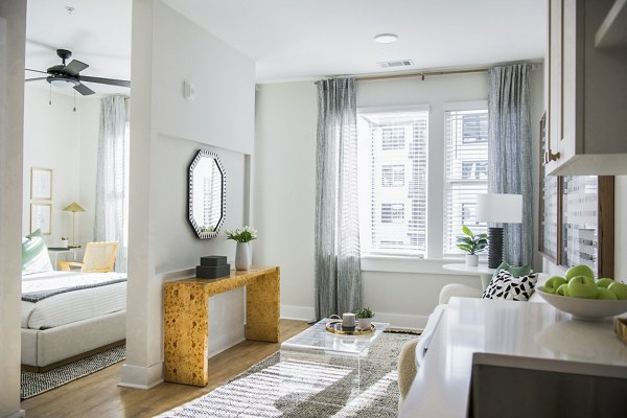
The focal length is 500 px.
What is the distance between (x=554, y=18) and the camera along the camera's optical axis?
5.56ft

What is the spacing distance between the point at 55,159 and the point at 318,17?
176 inches

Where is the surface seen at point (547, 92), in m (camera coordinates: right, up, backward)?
(0.88, 0.44, -1.88)

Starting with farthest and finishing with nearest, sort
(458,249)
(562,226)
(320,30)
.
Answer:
(458,249) > (320,30) > (562,226)

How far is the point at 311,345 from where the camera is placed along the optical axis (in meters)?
3.35

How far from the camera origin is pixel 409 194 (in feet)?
17.7

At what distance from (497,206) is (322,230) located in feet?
6.35

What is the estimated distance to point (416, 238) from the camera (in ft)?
17.7

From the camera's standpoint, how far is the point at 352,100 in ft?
17.9

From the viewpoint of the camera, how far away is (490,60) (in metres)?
4.89

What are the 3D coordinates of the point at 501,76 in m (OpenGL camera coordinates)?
(1.86, 1.31, -4.95)

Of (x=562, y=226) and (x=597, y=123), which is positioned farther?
(x=562, y=226)

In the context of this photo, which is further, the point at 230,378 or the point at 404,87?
the point at 404,87

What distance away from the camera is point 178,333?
3.61 metres

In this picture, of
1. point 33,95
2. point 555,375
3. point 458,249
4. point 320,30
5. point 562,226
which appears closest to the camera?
point 555,375

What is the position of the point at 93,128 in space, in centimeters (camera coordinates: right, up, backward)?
(-300, 110, -681)

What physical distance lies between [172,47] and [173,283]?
69.0 inches

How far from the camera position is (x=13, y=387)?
284cm

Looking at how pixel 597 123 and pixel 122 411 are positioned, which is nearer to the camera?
pixel 597 123

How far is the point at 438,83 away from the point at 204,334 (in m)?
3.50

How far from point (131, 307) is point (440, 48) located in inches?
135

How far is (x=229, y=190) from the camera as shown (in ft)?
15.5

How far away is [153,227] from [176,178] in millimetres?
496
